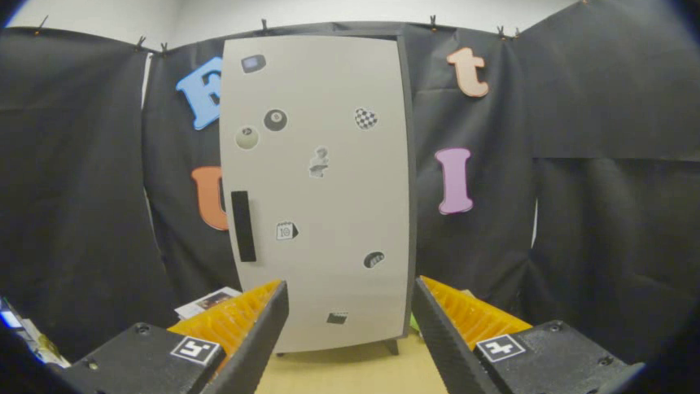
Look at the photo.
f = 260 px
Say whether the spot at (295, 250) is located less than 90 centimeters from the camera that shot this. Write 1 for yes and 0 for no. 1
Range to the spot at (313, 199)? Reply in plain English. The spot at (313, 199) sits 42.0 centimeters from the camera.
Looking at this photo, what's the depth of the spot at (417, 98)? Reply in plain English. The spot at (417, 98) appears at a camera distance of 105.2 centimeters.
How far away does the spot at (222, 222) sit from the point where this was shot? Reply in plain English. From the viewpoint of this photo, the spot at (222, 222) is 105.6 centimeters away.
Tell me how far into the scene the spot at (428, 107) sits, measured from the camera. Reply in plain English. Along the camera's viewing axis, the spot at (428, 107) is 104.5 centimeters out.
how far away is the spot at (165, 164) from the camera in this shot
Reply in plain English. The depth of the spot at (165, 164) is 97.3 centimeters.
